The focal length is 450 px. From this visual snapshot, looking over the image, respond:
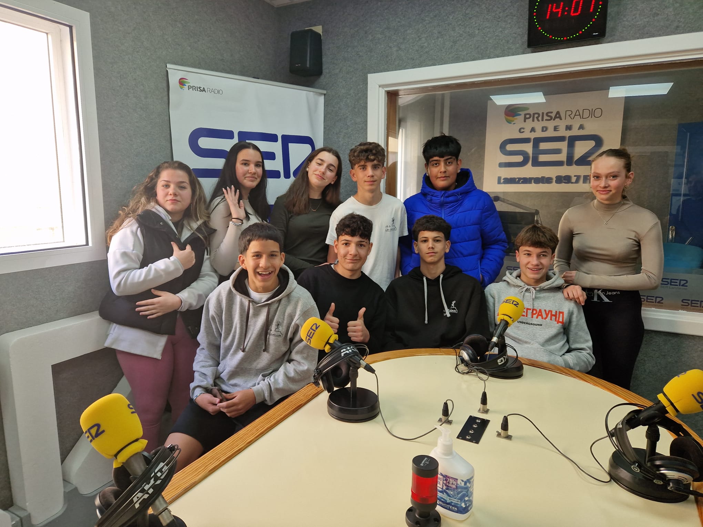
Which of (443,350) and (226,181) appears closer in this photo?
(443,350)

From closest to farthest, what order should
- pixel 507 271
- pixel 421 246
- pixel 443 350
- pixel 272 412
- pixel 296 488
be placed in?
pixel 296 488
pixel 272 412
pixel 443 350
pixel 421 246
pixel 507 271

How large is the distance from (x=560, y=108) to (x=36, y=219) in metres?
2.66

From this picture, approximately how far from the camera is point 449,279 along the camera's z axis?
6.71 feet

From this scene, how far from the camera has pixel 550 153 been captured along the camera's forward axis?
2602 millimetres

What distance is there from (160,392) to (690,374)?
76.7 inches

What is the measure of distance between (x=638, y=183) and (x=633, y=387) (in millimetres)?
1101

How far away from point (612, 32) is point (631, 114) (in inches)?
16.9

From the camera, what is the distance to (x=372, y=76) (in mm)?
2828

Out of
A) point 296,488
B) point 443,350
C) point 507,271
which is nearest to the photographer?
point 296,488

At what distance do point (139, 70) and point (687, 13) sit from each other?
260 cm

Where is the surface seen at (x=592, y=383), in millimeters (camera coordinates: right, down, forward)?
(746, 373, 1399)

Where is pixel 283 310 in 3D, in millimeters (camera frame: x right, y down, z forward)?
(-258, 180, 1719)

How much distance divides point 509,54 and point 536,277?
1345 mm

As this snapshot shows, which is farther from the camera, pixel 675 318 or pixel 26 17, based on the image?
pixel 675 318

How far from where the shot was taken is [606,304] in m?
2.14

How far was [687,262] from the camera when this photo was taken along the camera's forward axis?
2.36 meters

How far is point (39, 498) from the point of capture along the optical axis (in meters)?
1.75

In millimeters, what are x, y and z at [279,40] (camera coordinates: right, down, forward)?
(-491, -1528, 3098)

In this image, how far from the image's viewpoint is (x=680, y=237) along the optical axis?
2.37 m

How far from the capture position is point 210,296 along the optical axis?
1.74 m

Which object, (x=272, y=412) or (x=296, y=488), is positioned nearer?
(x=296, y=488)

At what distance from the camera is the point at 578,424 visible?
3.77 ft
